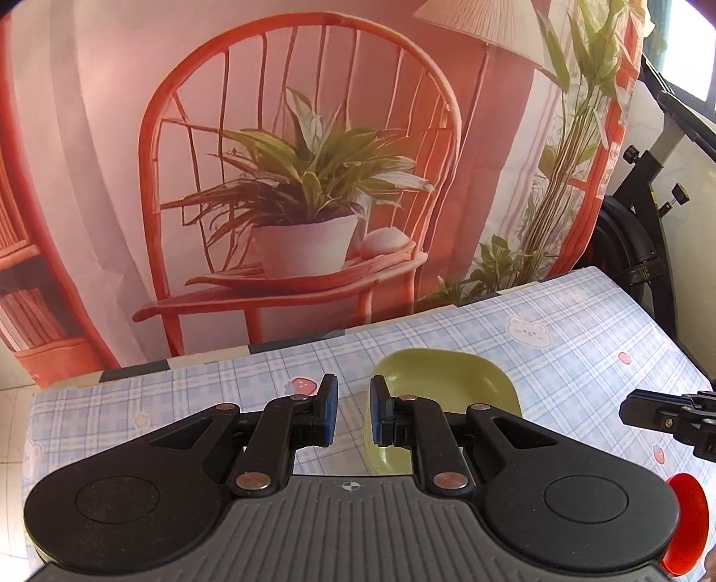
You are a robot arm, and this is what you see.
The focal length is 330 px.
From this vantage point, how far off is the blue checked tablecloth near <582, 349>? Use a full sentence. The blue checked tablecloth near <582, 349> has a depth from the camera of 33.1 cm.
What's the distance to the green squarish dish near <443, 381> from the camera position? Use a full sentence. The z-distance from the camera to the green squarish dish near <443, 381> is 27.9 cm.
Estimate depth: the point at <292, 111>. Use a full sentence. The image puts the point at <292, 111> at a depth of 26.5 cm.
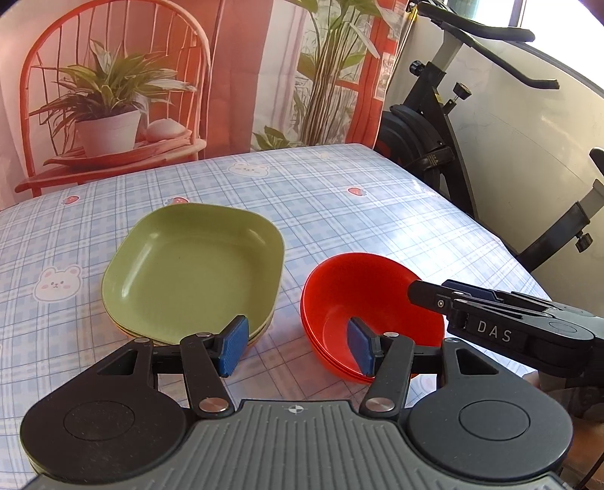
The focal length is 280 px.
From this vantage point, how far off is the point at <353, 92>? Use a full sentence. The point at <353, 92> has a depth from the camera of 58.0 cm.
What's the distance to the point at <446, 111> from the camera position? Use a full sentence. The z-distance from the camera to the point at <446, 111> is 59.4 cm.
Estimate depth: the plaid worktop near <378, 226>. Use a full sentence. The image puts the plaid worktop near <378, 226> at a depth of 33.3 cm.
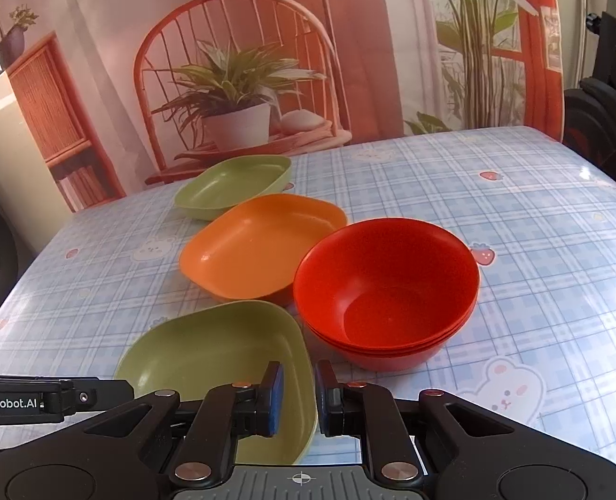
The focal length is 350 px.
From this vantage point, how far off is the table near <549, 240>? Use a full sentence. The table near <549, 240> has a depth from the camera of 29.3 cm.
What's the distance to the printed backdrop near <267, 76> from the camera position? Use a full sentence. The z-distance from the camera to the printed backdrop near <267, 76> is 64.3 cm.
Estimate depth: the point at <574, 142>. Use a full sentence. The image puts the point at <574, 142> at a depth of 69.8 cm.
